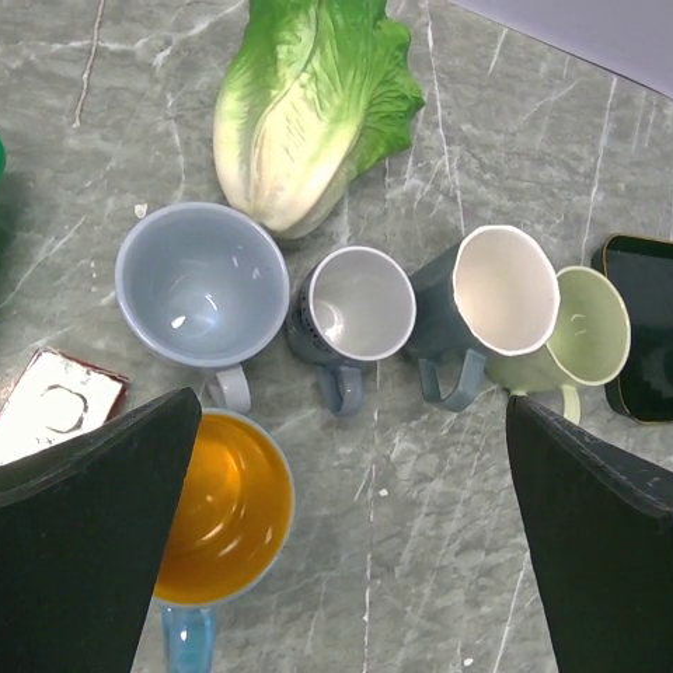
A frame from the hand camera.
I need the image direction: is the handle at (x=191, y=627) up or down from the mug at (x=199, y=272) in this shot?
Answer: down
Horizontally, is the gripper to the left or right of the mug in the frame?
Answer: right
Would the handle need to travel left to come in line with the gripper, which stays still? True or false?
Answer: false
